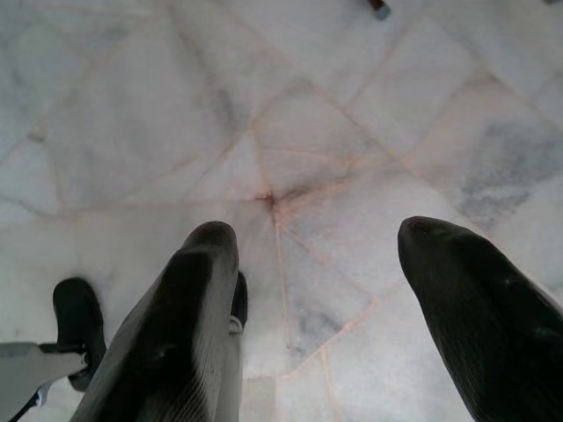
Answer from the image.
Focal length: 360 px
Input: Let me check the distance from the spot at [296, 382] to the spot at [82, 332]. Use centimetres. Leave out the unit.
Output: 38
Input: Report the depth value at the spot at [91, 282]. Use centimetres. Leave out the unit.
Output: 65
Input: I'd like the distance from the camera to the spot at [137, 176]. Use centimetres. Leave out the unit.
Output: 67
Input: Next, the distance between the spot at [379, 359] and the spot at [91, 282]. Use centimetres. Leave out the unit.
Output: 54
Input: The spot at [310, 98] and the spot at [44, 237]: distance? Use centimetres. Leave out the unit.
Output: 57
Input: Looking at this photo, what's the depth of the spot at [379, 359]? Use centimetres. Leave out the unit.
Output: 64
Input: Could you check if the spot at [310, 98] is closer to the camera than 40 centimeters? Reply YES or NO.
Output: NO
